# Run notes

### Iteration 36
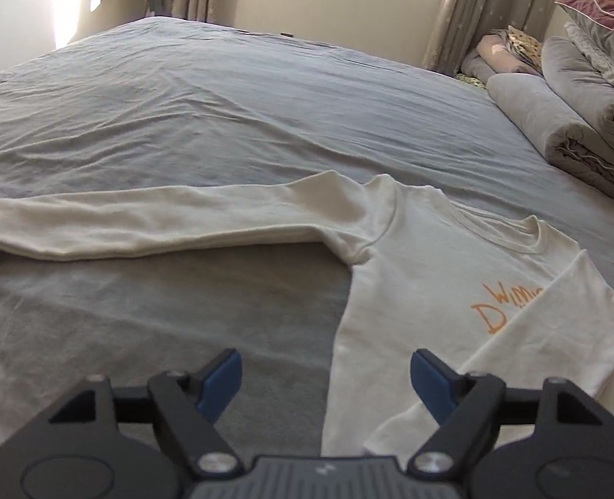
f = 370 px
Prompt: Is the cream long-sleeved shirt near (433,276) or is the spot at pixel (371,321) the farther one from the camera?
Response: the cream long-sleeved shirt near (433,276)


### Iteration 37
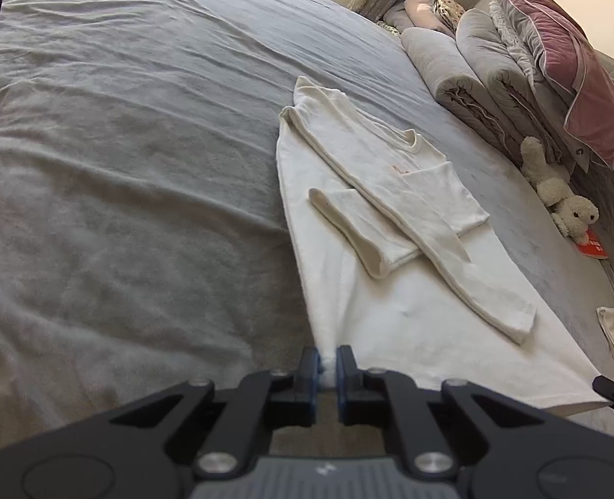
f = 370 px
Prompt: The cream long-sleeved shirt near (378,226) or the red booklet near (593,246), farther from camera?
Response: the red booklet

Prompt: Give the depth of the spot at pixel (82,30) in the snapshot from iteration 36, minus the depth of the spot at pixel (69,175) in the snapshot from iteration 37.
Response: 131.8 centimeters


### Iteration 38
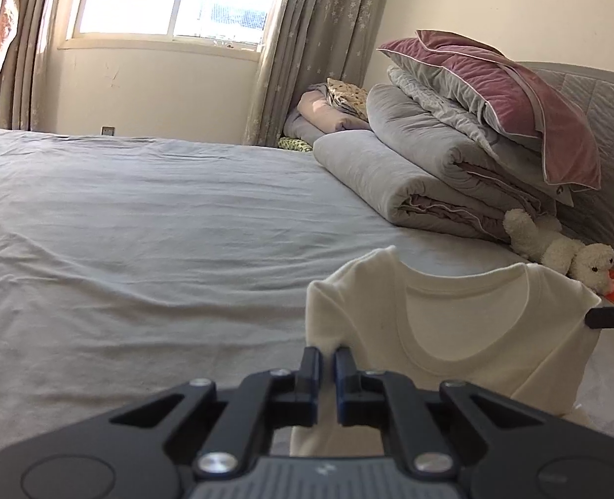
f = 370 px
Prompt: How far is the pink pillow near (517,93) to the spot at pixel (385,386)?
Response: 78.9 centimeters

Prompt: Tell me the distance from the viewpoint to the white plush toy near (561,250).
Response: 71.3 centimeters

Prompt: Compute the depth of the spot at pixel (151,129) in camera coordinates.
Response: 215.4 centimeters

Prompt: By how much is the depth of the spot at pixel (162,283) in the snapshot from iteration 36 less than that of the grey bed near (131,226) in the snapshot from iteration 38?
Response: 30.8 centimeters

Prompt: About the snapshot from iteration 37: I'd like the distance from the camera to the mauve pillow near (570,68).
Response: 67.5 centimeters


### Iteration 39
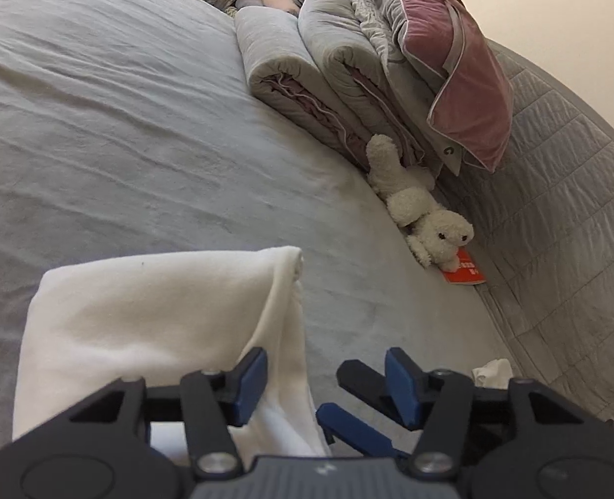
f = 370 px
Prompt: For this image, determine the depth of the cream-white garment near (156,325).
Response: 16.8 centimeters


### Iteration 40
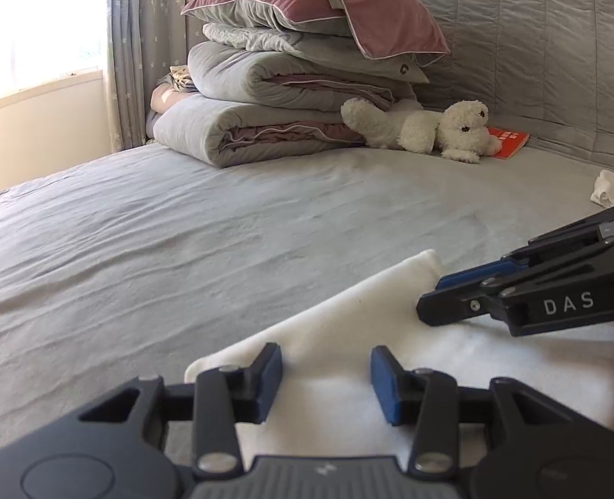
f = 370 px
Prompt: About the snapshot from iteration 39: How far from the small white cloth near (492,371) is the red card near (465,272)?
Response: 32.4 centimeters

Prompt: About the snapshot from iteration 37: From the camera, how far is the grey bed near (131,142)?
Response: 26.9 centimeters

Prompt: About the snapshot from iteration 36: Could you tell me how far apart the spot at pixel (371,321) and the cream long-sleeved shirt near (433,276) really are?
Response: 8.6 centimeters

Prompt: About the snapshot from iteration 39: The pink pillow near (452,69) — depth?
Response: 60.9 centimeters

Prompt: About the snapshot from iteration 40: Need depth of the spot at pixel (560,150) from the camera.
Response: 68.1 centimeters

